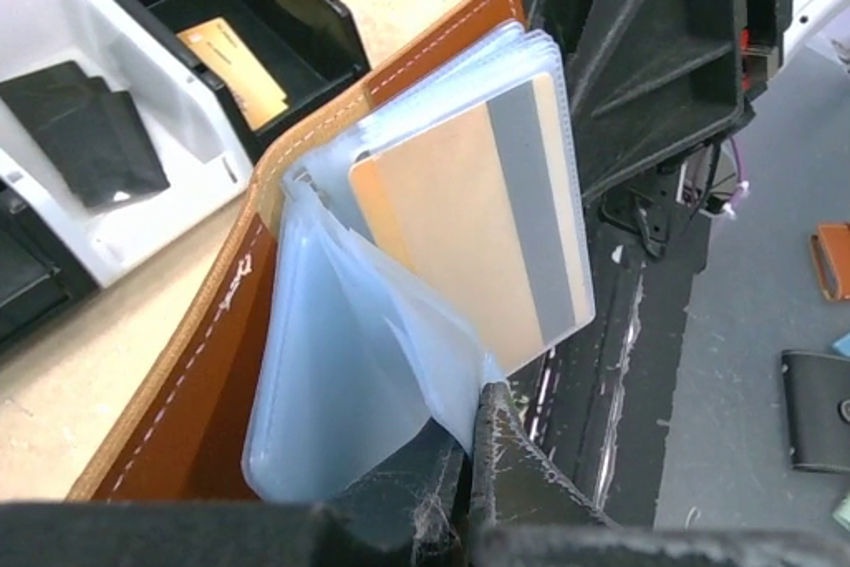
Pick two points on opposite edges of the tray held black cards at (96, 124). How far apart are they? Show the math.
Physical size: about 6.8 cm
Edge pixels: (50, 159), (131, 98)
Size in the image = sqrt((131 - 50)^2 + (159 - 98)^2) = 101 px
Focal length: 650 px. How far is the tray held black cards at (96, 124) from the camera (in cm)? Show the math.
Distance = focal length * physical size / size in the image = 650 * 6.8 / 101 = 43.8 cm
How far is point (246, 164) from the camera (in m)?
0.433
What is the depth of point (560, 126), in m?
0.155
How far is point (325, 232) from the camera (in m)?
0.121
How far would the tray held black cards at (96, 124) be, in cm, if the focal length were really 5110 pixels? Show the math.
Distance = focal length * physical size / size in the image = 5110 * 6.8 / 101 = 344.0 cm
